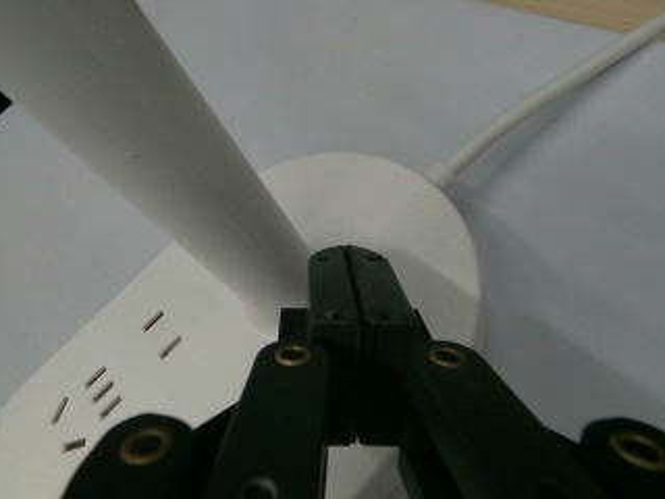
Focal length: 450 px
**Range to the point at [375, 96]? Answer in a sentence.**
The estimated depth of the point at [375, 96] from the camera is 203 mm.

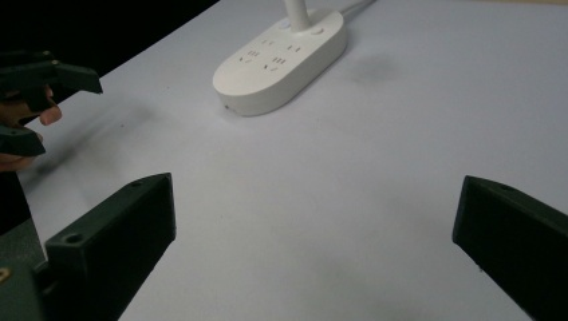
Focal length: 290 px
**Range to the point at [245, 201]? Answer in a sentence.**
The estimated depth of the point at [245, 201] from the camera is 244 mm.

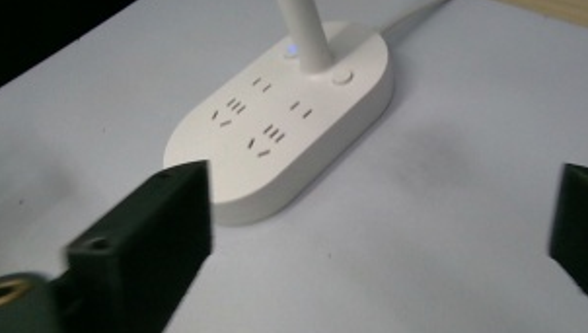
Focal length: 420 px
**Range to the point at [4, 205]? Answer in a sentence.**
The estimated depth of the point at [4, 205] from the camera is 366 mm.

